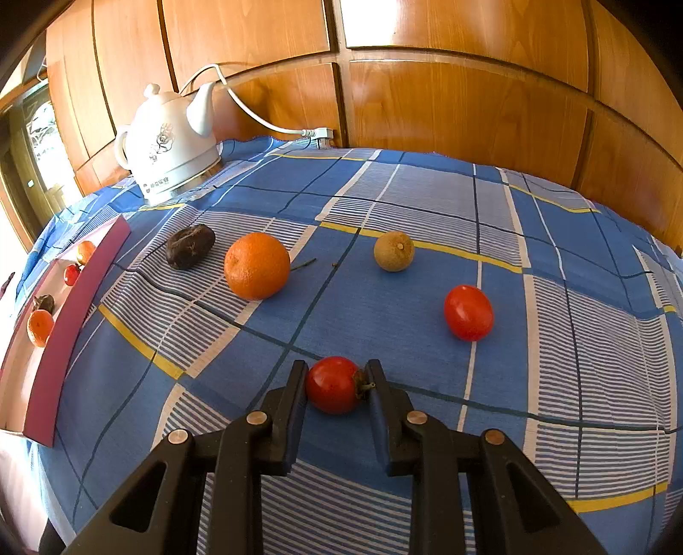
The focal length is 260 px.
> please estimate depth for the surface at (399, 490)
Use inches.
3.3
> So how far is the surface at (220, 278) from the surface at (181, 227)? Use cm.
11.2
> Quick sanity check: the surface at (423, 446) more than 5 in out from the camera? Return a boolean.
false
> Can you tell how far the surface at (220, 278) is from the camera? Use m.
0.178
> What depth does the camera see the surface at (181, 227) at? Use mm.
233
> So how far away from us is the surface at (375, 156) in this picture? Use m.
0.310
